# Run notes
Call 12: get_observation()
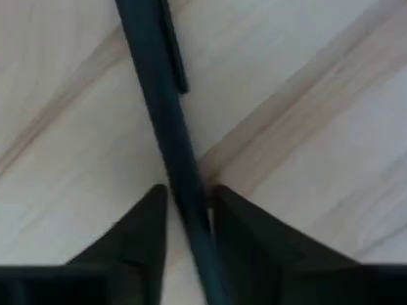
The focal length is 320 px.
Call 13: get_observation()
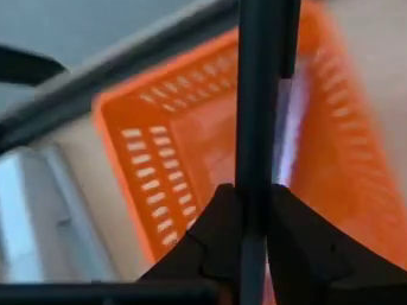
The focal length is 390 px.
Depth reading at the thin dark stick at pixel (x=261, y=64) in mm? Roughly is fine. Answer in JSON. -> {"value_mm": 83}
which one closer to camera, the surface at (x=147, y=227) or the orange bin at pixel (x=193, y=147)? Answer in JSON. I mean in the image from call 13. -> {"value": "surface at (x=147, y=227)"}
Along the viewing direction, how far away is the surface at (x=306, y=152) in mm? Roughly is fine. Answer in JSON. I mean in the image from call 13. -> {"value_mm": 208}
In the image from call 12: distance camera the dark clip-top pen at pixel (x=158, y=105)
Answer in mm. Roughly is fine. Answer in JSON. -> {"value_mm": 80}
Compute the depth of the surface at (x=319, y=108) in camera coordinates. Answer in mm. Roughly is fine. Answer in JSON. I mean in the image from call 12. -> {"value_mm": 89}
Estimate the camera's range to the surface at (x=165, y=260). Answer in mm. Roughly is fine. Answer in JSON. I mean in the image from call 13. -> {"value_mm": 65}
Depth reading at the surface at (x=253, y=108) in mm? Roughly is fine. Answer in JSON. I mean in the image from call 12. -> {"value_mm": 85}
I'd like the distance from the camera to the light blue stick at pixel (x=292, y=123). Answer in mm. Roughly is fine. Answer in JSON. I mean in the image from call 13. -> {"value_mm": 206}
